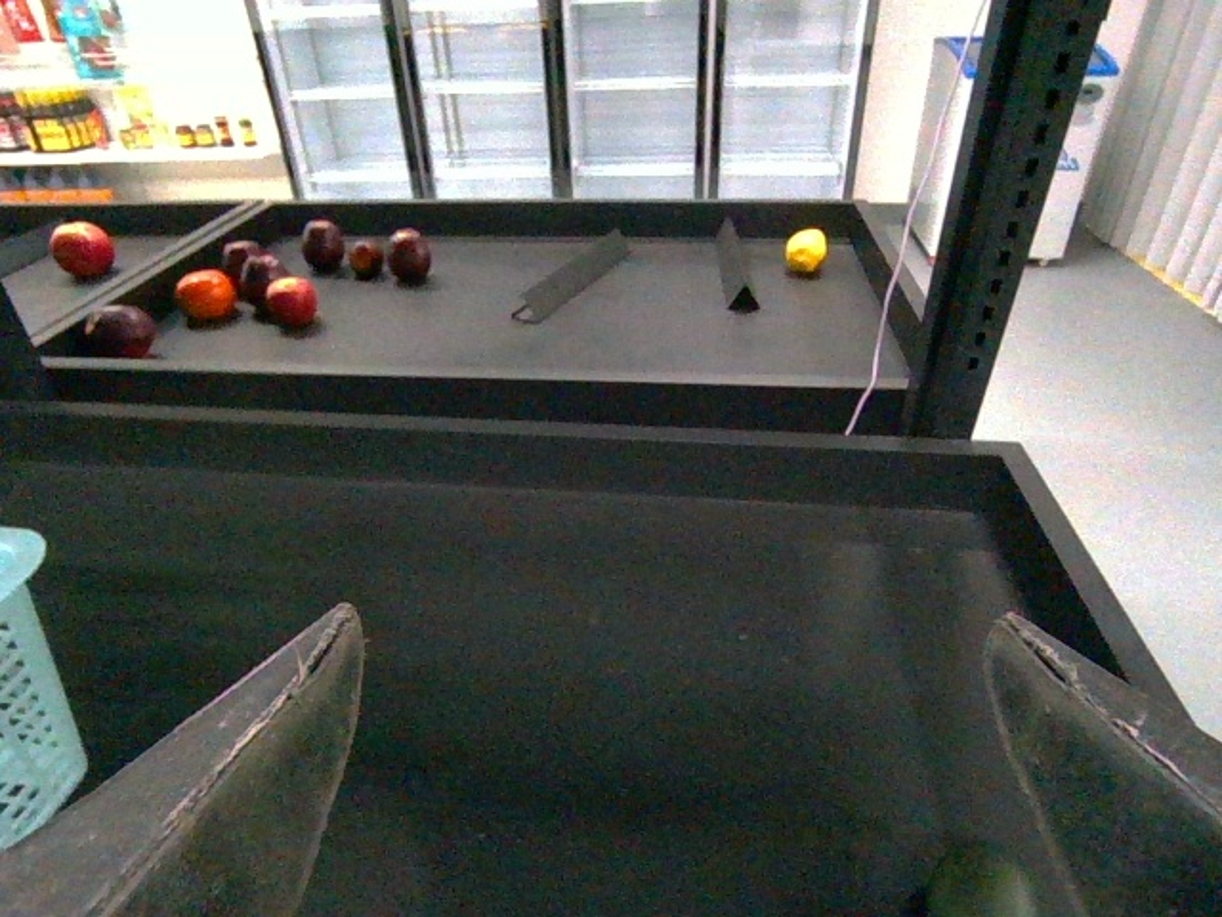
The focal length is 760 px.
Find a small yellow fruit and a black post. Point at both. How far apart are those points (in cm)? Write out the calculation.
Small yellow fruit: at (808, 247), depth ≈ 133.2 cm
Black post: at (1037, 48), depth ≈ 57.1 cm
Difference across the image ≈ 7.2 cm
Depth difference = 133.2 - 57.1 = 76.1 cm
Distance = √(difference across the image² + depth difference²) = √(7.2² + 76.1²) = 76.4 cm
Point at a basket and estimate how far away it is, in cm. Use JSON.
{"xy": [41, 744], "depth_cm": 47.2}
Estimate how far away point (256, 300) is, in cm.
129.6
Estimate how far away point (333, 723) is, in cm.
8.8
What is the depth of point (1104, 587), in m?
0.577
